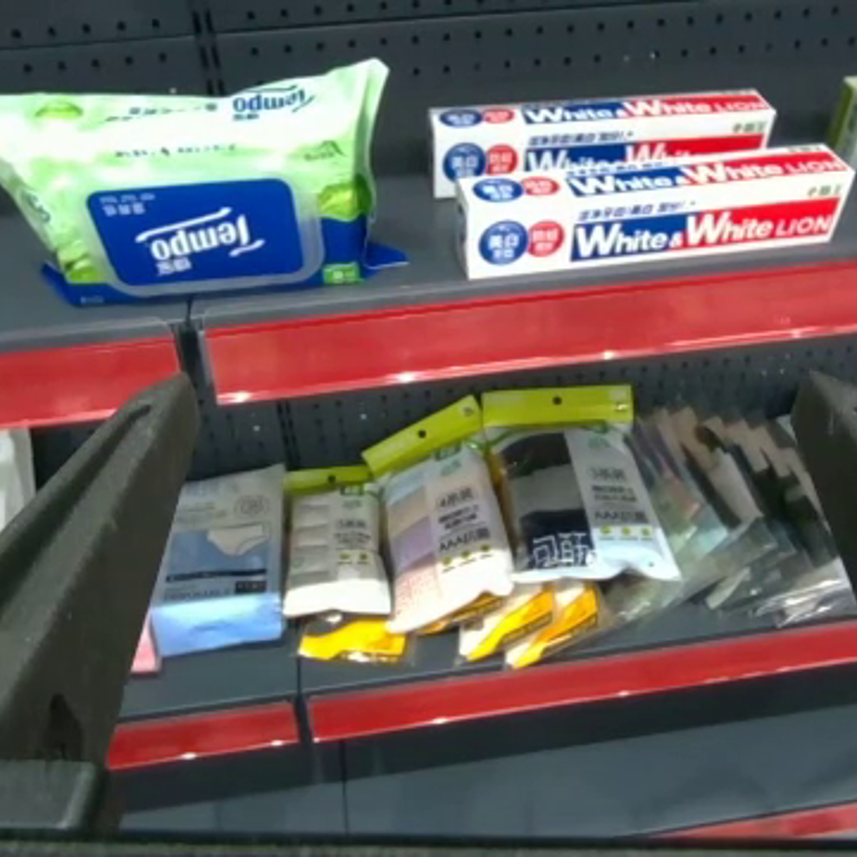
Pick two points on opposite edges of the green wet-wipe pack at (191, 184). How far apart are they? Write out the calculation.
Physical size ~ 17.0 cm
Endpoints: (10, 197), (371, 172)
Size in pixels = sqrt((371 - 10)**2 + (197 - 172)**2) = 362 px
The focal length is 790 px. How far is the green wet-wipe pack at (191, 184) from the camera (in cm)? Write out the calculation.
Distance from the camera = focal length * physical size / size in pixels = 790 * 17.0 / 362 = 37.1 cm
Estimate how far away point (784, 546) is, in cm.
72.4
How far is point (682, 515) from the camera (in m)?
0.75
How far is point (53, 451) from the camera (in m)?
0.80
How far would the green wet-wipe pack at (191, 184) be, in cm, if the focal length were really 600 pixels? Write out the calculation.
Distance from the camera = focal length * physical size / size in pixels = 600 * 17.0 / 362 = 28.2 cm
